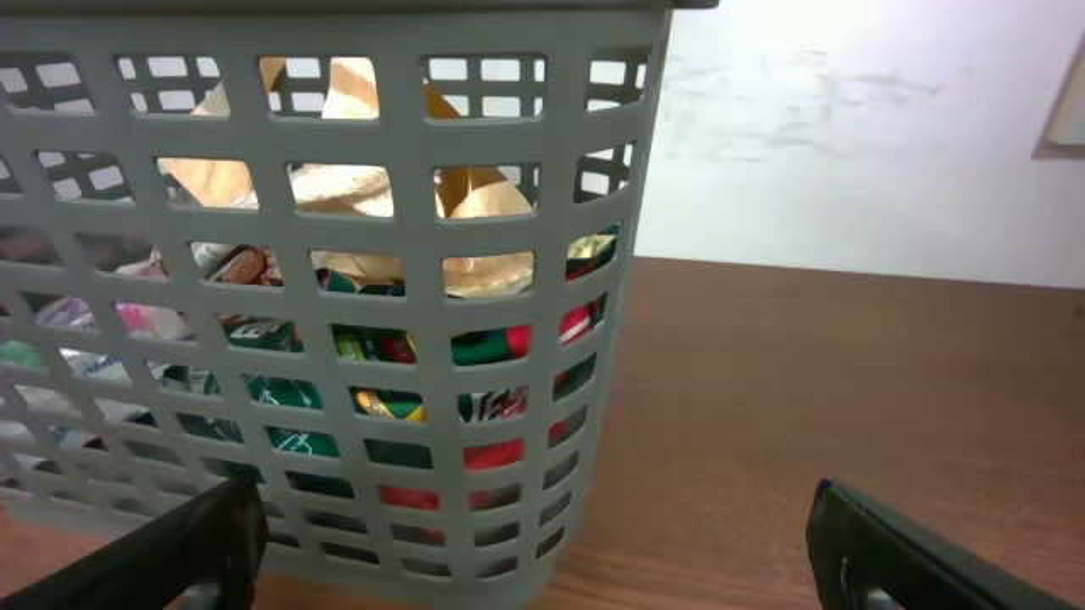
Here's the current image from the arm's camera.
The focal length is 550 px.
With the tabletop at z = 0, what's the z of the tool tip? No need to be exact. about 7 inches
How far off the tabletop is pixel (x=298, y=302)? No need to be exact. about 7 inches
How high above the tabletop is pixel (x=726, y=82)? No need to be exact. about 7 inches
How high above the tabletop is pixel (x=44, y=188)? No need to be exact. about 8 inches
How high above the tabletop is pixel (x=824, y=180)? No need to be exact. about 4 inches
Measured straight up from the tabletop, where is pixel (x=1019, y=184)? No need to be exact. about 4 inches
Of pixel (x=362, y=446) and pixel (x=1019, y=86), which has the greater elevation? pixel (x=1019, y=86)
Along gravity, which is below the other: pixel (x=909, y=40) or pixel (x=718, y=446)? pixel (x=718, y=446)
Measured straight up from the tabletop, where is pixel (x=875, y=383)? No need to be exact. about 0 inches
